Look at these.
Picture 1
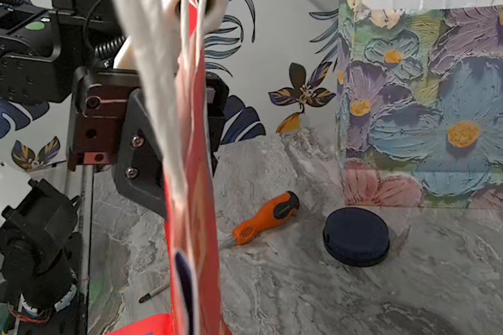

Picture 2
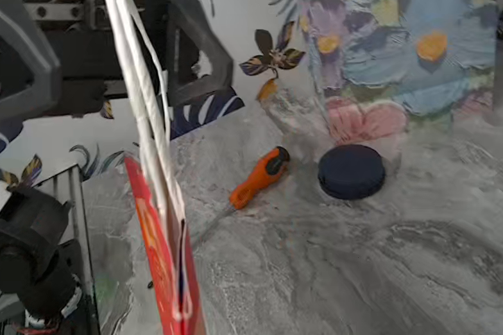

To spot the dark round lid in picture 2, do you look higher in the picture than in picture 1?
Yes.

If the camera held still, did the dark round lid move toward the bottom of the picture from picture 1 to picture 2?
No.

